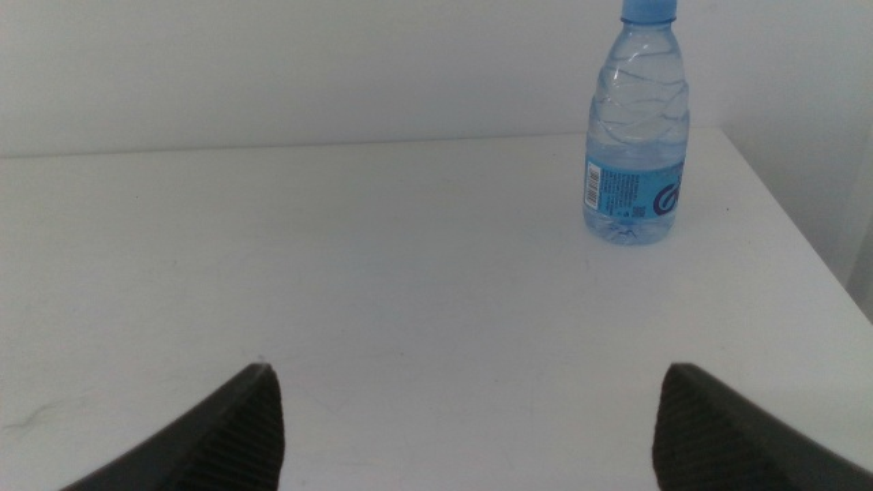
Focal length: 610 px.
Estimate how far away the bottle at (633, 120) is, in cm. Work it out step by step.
Physical size ≈ 6.2 cm
Endpoints: (589, 118), (687, 124)
Size in pixels = sqrt((687 - 589)^2 + (124 - 118)^2) = 98 px
Distance from the camera = focal length * physical size / size in pixels = 610 * 6.2 / 98 = 38.6 cm
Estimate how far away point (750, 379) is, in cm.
32.3
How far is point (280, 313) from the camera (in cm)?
40.0
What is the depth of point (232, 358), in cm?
36.6
